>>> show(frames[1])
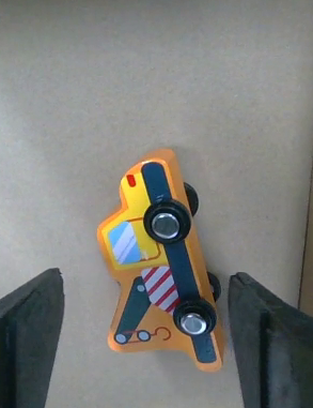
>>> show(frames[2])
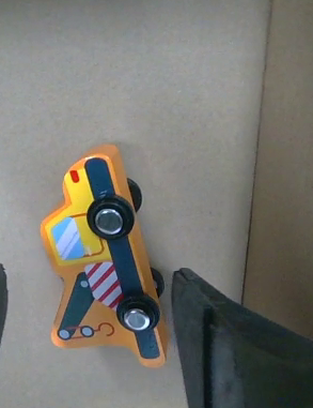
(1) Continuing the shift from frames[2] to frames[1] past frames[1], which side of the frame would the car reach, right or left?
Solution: Right.
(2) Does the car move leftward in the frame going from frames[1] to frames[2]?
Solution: Yes.
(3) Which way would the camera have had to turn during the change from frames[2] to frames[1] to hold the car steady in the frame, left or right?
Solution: Right.
